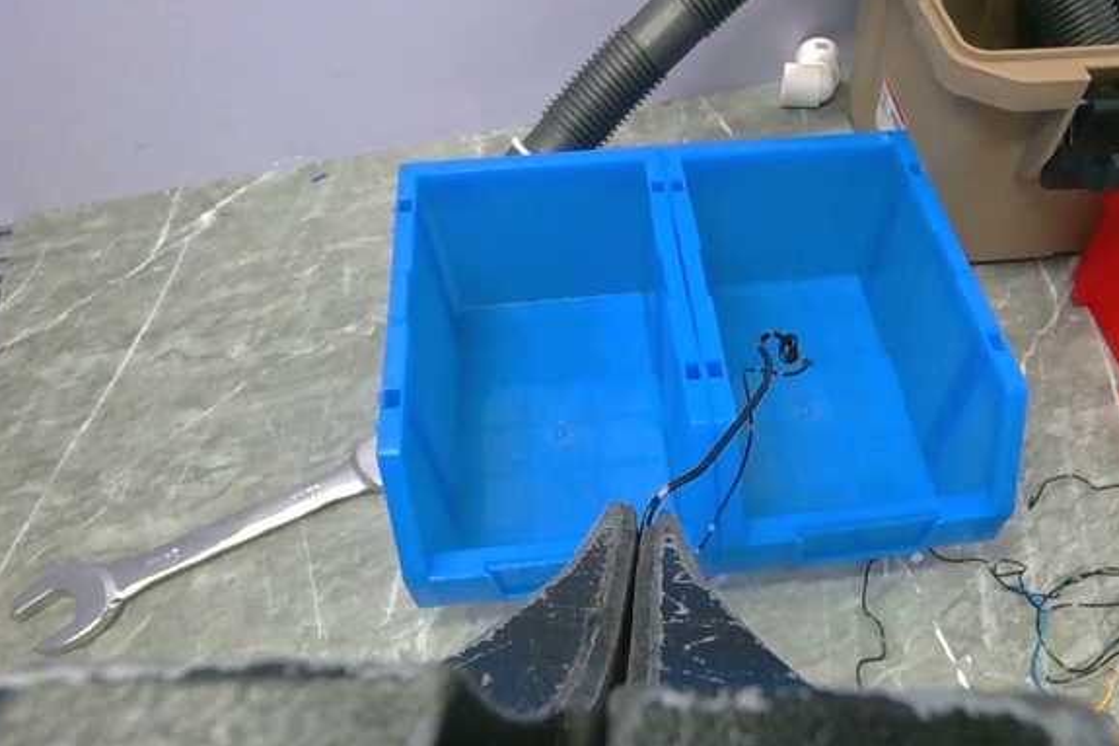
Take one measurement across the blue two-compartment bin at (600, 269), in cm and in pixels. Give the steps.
Actual span ≈ 30.2 cm
Opposite edges: (381, 388), (999, 332)
Span in pixels = √((999 − 381)² + (388 − 332)²) = 621 px
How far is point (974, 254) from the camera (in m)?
0.59
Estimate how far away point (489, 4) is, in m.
0.61
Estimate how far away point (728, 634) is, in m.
0.09
